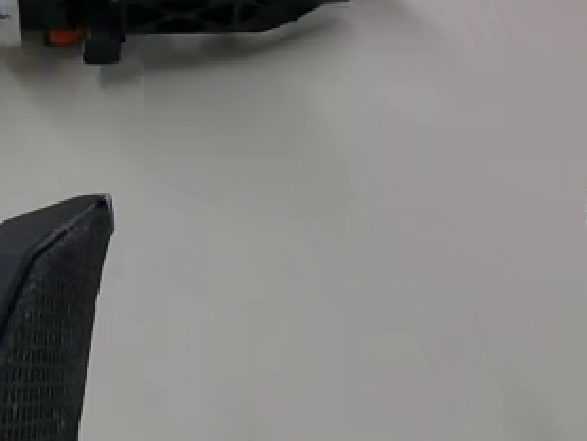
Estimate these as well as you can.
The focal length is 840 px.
Give me the depth of the spot at (280,437). -> 209 millimeters
Give me the depth of the spot at (465,24). -> 308 millimeters
Give me the depth of the spot at (446,62). -> 293 millimeters
Give me the depth of the spot at (414,414). -> 212 millimeters
Give me the depth of the spot at (386,15). -> 305 millimeters
Give me the depth of the spot at (77,329). -> 90 millimeters
